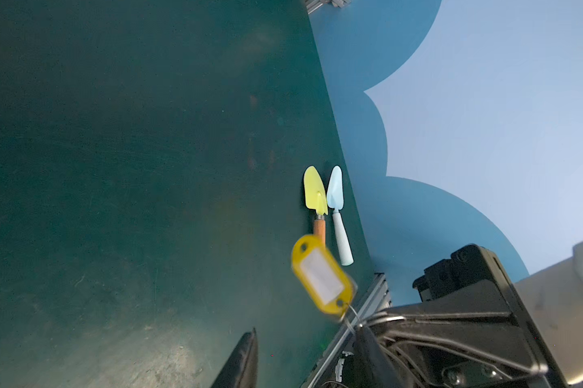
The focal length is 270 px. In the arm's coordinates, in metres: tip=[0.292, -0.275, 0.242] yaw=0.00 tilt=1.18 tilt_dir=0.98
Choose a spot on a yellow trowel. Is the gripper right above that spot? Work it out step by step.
Yellow trowel: pixel (313, 184)
Spot straight below the gripper: (74, 324)
Offset right in the image ≈ 0.314 m
Offset up in the image ≈ 0.214 m
Image right, in the arm's axes = (cos(yaw), sin(yaw)) = (cos(0.00), sin(0.00)) = (1.000, 0.000)
Image up, in the arm's axes = (-sin(yaw), cos(yaw)) = (0.000, 1.000)
Move = offset right * image right + offset up * image up = 0.314 * (1.000, 0.000) + 0.214 * (0.000, 1.000) = (0.314, 0.214) m
Target = tip + move = (0.292, -0.275) + (0.314, 0.214) = (0.606, -0.061) m
Distance to move = sqrt(0.314^2 + 0.214^2) = 0.380 m
Lined up (within 0.02 m)? 0.380 >= 0.02, so no
